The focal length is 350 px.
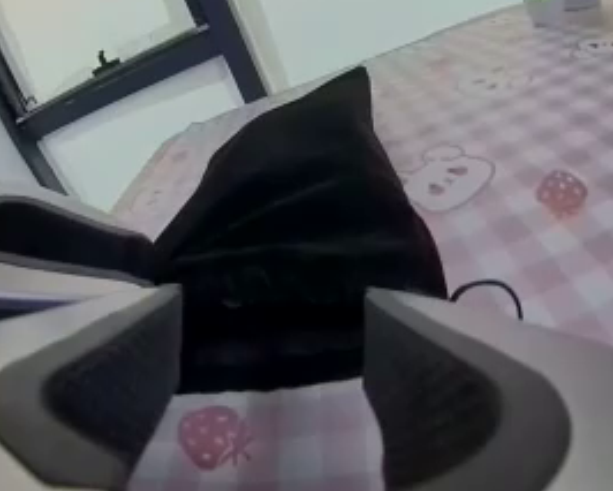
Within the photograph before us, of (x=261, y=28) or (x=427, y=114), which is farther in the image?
(x=261, y=28)

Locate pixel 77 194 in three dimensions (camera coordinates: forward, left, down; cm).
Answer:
(125.0, 92.8, -15.3)

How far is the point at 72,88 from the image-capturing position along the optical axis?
3.154 ft

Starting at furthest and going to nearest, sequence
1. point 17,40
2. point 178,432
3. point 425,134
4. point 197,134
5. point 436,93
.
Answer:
point 17,40 → point 197,134 → point 436,93 → point 425,134 → point 178,432

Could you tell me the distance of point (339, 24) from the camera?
90.2cm

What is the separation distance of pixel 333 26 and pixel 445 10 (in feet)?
1.219

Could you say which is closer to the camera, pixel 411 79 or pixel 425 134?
pixel 425 134

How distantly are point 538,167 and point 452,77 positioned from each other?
23.8 centimetres

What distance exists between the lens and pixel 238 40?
2.791 feet

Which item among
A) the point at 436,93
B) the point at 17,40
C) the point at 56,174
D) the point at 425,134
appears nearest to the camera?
the point at 425,134

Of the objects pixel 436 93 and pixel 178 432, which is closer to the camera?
pixel 178 432

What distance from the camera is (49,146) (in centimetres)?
109.8

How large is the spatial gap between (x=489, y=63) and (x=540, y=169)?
25.9 centimetres

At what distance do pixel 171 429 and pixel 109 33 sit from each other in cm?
117.5

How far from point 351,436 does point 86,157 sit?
134.4cm

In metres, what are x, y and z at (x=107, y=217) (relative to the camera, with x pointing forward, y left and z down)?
(0.181, 0.112, -0.010)

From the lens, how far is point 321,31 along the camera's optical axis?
0.914 m

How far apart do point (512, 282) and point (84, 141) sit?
4.418ft

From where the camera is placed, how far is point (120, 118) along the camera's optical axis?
103.9cm

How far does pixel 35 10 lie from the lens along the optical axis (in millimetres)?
791

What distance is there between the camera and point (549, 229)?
0.658 ft

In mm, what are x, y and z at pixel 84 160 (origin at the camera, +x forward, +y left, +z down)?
(1143, 842, -275)

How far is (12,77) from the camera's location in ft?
3.020
